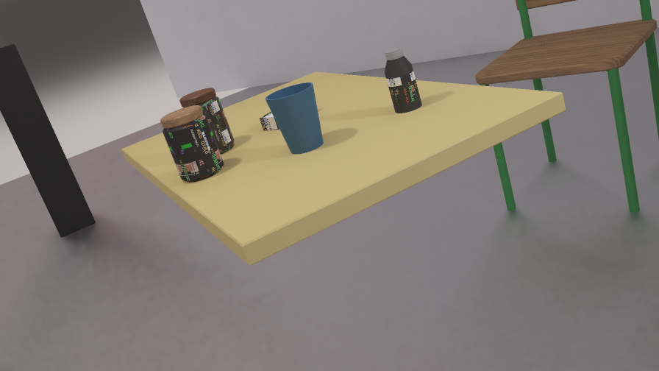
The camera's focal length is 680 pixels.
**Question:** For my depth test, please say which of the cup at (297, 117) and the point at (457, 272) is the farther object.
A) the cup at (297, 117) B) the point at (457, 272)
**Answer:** B

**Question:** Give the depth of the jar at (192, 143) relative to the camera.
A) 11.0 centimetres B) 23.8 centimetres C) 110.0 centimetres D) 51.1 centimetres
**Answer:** C

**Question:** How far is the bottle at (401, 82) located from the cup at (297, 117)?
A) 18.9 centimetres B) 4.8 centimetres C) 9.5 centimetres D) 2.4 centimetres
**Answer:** A

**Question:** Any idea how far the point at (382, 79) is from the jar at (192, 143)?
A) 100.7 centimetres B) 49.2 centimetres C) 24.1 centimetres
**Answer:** B

